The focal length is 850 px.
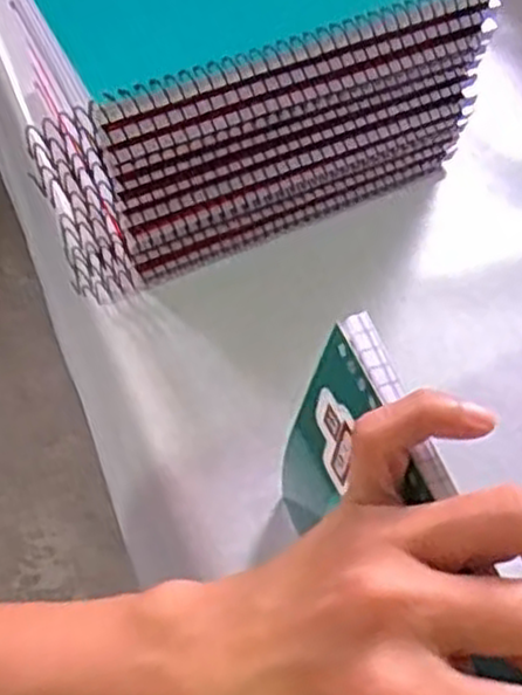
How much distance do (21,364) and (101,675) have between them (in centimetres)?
106.5

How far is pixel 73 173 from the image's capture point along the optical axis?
0.349 metres

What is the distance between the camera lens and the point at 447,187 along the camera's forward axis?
0.478 m

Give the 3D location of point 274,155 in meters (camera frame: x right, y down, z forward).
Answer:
(0.007, -0.092, 0.398)

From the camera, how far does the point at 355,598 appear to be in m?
0.216

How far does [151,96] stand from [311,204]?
145 millimetres

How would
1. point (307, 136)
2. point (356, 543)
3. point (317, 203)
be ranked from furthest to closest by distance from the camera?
point (317, 203) > point (307, 136) > point (356, 543)

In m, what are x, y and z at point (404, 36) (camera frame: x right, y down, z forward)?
(0.064, -0.140, 0.366)

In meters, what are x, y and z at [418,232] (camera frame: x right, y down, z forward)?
(0.087, -0.064, 0.461)

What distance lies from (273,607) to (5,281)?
1.185m

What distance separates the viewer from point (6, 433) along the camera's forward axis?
4.097 ft

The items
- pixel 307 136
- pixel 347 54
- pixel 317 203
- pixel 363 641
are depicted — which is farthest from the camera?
pixel 317 203

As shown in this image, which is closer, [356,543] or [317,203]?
[356,543]

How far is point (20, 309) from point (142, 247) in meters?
0.970

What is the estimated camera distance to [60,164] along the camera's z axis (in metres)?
0.339

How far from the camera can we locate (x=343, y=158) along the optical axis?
16.66 inches

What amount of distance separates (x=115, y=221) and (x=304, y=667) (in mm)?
226

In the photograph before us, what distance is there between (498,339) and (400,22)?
0.166m

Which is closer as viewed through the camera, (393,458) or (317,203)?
(393,458)

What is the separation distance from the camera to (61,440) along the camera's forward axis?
1.238 metres

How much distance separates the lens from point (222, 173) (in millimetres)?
391

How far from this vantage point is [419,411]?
0.760ft

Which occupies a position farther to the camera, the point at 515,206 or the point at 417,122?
the point at 515,206
